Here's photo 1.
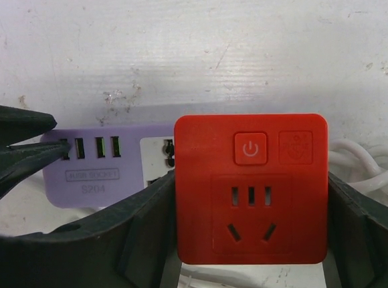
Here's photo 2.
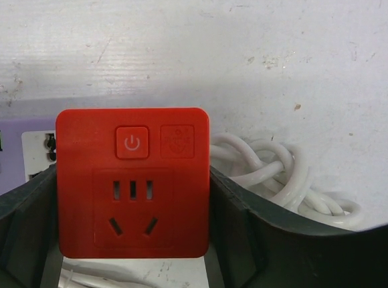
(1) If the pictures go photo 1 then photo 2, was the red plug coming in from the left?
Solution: no
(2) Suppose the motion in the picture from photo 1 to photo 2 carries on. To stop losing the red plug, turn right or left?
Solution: left
